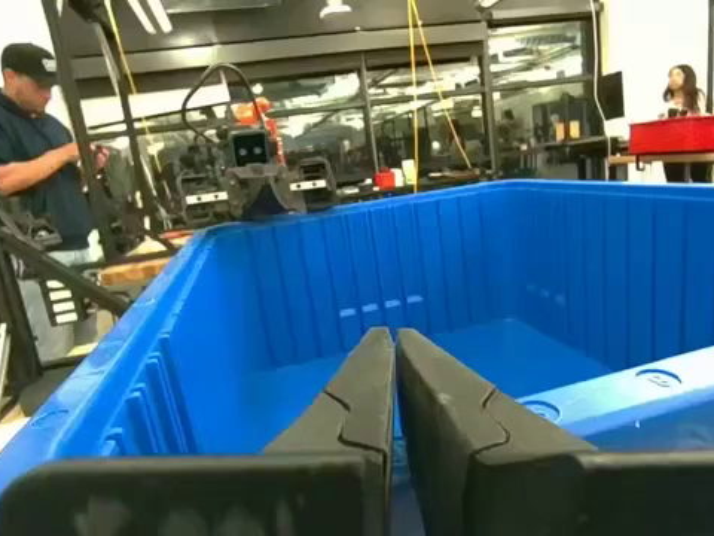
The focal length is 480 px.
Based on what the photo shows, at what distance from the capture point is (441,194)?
678 mm

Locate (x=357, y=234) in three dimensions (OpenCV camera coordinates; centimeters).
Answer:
(0.1, -4.6, 65.9)

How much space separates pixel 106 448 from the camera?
0.445 feet

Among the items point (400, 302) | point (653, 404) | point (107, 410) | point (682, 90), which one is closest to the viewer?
point (653, 404)

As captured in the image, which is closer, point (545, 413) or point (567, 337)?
point (545, 413)

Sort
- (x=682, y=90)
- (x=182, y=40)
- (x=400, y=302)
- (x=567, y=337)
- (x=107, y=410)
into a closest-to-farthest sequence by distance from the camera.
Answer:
(x=107, y=410) → (x=567, y=337) → (x=400, y=302) → (x=682, y=90) → (x=182, y=40)

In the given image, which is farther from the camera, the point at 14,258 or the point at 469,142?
the point at 469,142

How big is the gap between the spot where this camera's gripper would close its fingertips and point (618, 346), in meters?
0.480

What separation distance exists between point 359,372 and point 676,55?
612.9 cm

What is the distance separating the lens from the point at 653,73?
506.1 cm

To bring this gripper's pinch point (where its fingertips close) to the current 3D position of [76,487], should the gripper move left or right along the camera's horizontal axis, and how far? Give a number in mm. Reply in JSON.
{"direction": "left", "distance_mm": 30}

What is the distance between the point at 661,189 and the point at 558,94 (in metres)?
5.783

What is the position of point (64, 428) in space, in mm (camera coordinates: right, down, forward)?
(-76, 41, 124)

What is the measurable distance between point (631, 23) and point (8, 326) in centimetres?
642.3

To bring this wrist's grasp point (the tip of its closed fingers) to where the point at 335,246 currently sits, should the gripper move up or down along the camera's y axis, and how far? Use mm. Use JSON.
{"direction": "up", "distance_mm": 47}

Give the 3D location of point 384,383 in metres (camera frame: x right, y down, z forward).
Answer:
(0.004, 0.019, 0.078)

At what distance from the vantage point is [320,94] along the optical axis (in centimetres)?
536.8

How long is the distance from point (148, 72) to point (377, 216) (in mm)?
5251

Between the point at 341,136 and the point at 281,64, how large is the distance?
98.3 cm

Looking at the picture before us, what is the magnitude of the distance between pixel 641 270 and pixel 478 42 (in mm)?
5753

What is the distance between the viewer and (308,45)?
5.194 metres

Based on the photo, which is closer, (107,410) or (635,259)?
(107,410)

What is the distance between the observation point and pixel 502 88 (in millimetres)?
5488

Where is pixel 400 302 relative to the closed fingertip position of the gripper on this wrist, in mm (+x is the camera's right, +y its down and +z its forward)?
(51, 31, 571)

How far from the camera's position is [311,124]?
5.380m

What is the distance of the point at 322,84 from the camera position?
17.583 ft

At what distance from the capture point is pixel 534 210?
24.43 inches
